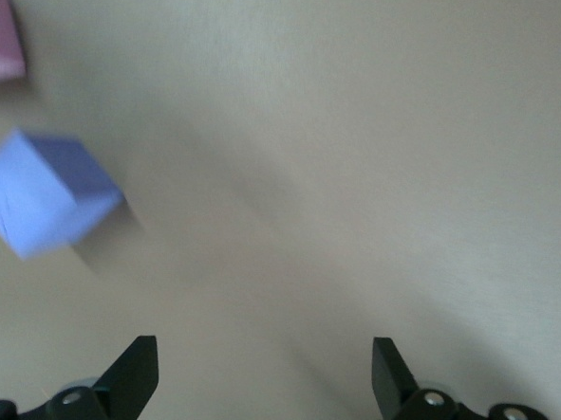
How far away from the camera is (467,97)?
26.2 cm

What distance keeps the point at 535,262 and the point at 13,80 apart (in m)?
0.433

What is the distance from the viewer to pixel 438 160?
0.883 ft

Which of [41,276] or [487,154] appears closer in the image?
[487,154]

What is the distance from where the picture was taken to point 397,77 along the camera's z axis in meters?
0.266

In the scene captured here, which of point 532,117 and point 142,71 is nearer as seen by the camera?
point 532,117

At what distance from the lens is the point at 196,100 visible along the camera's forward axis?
0.936 feet

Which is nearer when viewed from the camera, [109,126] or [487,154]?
[487,154]

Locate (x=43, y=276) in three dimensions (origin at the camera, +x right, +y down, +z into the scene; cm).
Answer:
(-20.6, 5.8, 31.9)

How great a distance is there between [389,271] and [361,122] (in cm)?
11.6

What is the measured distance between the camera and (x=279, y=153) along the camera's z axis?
0.282 metres

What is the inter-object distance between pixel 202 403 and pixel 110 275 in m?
0.136

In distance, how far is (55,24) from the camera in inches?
11.49

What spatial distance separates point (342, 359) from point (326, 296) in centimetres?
5.6

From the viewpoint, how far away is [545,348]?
0.275 m

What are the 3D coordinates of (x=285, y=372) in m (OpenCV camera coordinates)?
(0.004, 0.136, 0.303)

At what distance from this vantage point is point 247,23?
0.899ft
